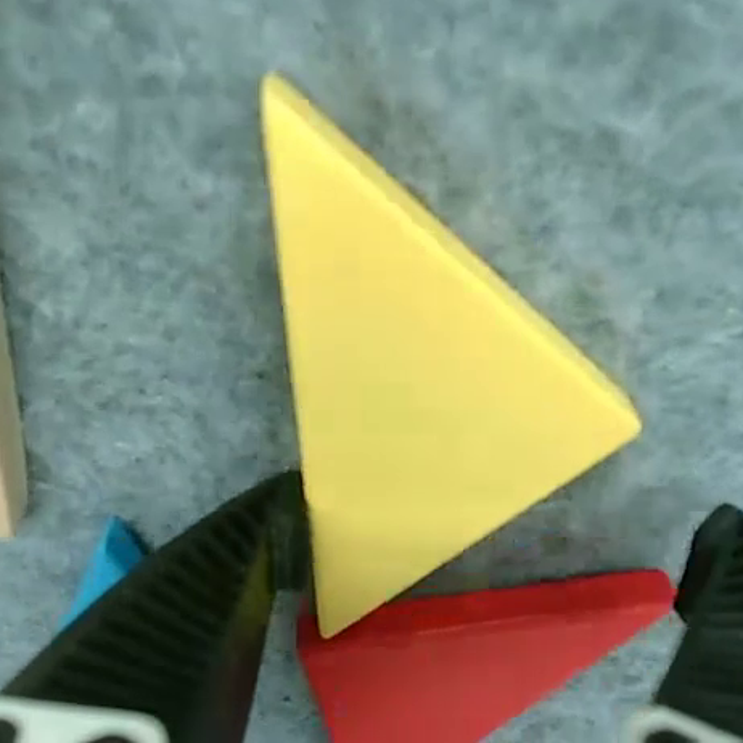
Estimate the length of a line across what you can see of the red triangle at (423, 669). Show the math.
Actual size: about 5.5 cm
Endpoints: (309, 681), (613, 650)
Size in pixels = sqrt((613 - 309)^2 + (681 - 650)^2) = 306 px
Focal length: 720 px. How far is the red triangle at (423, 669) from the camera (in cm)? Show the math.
Distance = focal length * actual size / size in pixels = 720 * 5.5 / 306 = 12.9 cm
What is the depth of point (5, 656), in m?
0.144
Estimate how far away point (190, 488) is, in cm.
11.9
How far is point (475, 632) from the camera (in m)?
0.127
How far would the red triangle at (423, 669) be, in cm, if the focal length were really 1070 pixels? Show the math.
Distance = focal length * actual size / size in pixels = 1070 * 5.5 / 306 = 19.2 cm
